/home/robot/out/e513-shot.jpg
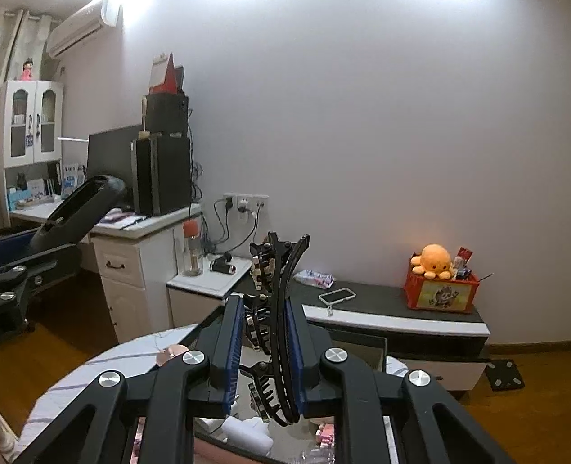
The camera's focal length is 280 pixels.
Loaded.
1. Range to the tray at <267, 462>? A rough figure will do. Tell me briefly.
It's about 19 centimetres away.
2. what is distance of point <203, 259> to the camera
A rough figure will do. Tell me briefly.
I'd estimate 142 centimetres.
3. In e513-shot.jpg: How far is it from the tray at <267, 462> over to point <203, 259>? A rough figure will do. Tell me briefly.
I get 130 centimetres.
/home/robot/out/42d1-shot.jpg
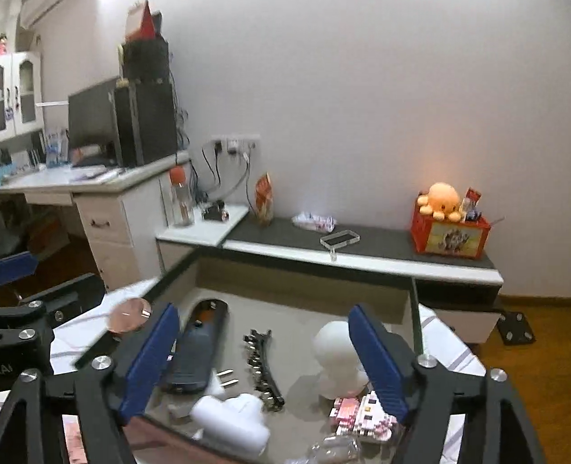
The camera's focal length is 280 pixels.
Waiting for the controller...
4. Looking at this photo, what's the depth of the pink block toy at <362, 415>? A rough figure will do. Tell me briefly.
About 18 centimetres.
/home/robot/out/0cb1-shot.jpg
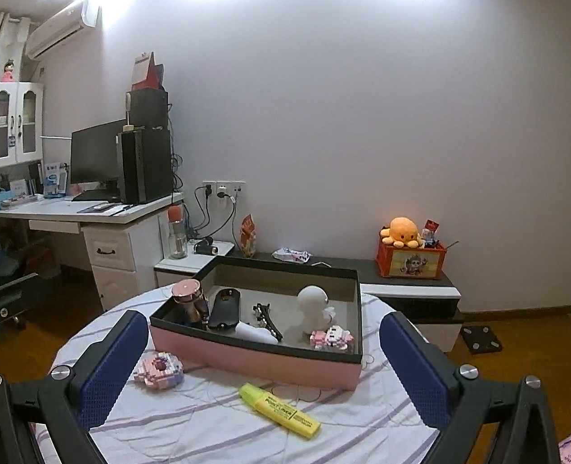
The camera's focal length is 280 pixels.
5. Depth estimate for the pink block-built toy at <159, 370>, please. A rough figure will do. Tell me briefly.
Around 29 centimetres.
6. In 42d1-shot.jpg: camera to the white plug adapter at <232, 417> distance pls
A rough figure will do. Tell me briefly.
Looks like 15 centimetres.
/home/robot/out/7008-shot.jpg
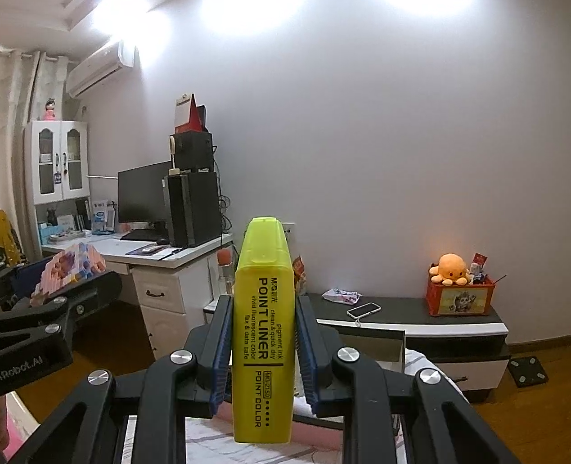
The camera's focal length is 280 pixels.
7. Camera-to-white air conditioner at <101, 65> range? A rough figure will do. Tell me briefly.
Close to 153 centimetres.
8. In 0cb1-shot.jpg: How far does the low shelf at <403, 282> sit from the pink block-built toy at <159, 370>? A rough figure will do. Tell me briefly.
116 centimetres or so.
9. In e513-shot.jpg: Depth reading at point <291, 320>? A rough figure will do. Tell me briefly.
I'd say 10 centimetres.
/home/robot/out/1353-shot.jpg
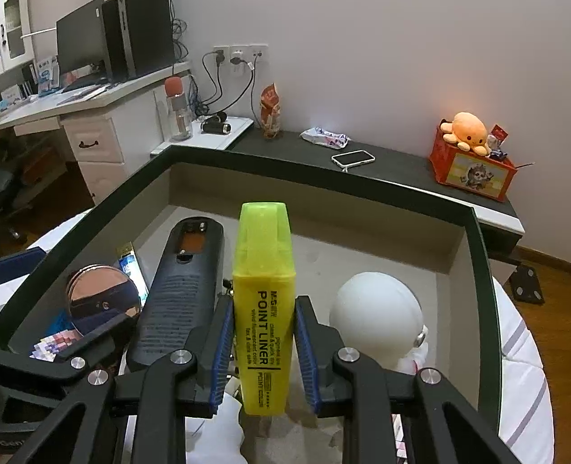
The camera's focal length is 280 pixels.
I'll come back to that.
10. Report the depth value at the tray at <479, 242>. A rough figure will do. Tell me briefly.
16 centimetres, roughly.
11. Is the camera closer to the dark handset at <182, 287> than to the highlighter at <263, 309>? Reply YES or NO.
NO.
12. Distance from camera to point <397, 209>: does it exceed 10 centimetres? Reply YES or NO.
YES.
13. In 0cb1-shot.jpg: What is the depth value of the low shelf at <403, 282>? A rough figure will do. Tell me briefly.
Depth: 121 centimetres.
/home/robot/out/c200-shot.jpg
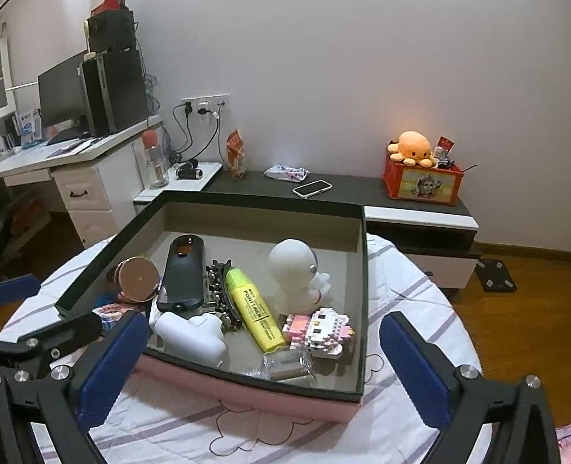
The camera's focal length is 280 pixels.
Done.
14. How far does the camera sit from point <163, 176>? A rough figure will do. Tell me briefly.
114 centimetres from the camera.
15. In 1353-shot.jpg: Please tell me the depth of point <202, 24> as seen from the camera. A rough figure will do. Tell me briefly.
91 centimetres.
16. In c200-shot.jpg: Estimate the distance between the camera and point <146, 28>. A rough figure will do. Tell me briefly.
Roughly 96 centimetres from the viewpoint.
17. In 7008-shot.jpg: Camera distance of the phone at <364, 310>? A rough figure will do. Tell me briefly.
The phone at <364, 310> sits about 126 centimetres away.
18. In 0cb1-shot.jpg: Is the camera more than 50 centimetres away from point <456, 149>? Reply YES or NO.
YES.
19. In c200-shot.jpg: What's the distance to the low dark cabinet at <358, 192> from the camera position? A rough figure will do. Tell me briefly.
The low dark cabinet at <358, 192> sits about 114 centimetres away.
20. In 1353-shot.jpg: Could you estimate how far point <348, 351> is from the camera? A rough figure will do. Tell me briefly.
Its depth is about 8 centimetres.
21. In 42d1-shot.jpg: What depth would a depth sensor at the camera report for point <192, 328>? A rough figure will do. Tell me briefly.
26 centimetres.
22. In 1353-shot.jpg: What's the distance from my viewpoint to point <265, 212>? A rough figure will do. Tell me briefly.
Maybe 13 centimetres.
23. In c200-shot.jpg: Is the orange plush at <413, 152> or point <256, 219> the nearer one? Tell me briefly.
It's point <256, 219>.
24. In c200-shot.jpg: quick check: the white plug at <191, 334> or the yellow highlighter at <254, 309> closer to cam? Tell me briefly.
The white plug is closer to the camera.
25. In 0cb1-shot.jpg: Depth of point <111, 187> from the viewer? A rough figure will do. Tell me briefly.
It's about 149 centimetres away.
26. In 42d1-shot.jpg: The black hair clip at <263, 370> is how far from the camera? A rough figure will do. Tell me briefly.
Maybe 23 centimetres.
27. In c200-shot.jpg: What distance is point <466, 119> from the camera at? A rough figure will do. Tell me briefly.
Close to 103 centimetres.
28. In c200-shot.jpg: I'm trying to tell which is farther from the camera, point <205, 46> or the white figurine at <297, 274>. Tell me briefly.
Point <205, 46>, it's more distant.
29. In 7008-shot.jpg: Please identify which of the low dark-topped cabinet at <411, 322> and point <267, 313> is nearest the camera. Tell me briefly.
Point <267, 313>, by the look of it.
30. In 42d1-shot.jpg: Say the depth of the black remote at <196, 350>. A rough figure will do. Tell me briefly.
The black remote at <196, 350> sits about 23 centimetres away.
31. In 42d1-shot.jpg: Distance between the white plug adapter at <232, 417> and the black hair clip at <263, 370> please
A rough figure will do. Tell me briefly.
I'd say 8 centimetres.
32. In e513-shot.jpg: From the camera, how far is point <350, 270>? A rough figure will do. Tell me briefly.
Depth: 136 centimetres.
